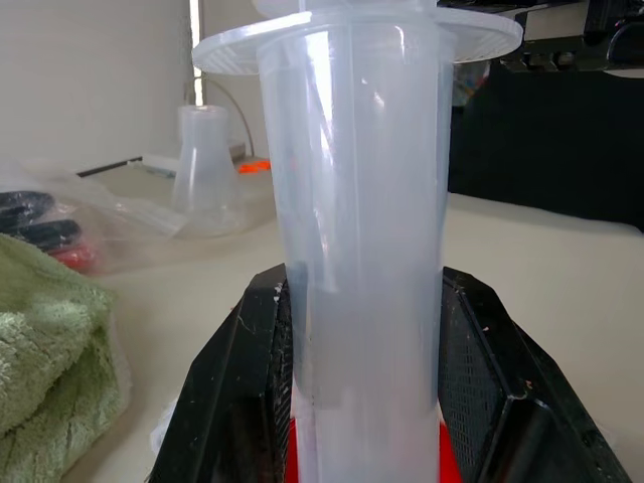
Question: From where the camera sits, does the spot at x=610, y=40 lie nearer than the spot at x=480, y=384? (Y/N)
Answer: N

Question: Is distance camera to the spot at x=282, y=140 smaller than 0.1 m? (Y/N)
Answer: Y

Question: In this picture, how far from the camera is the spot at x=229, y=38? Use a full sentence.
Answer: From the lens, the spot at x=229, y=38 is about 0.071 m away.

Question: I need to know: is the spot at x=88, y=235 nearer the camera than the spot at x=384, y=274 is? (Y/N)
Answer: N

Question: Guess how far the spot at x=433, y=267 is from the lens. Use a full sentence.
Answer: The spot at x=433, y=267 sits 0.080 m from the camera.

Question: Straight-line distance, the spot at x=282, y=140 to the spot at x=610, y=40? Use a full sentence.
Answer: Going straight from the spot at x=282, y=140 to the spot at x=610, y=40 covers 0.080 m.

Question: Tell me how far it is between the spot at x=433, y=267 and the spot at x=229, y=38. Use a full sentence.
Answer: The distance of the spot at x=433, y=267 from the spot at x=229, y=38 is about 0.058 m.

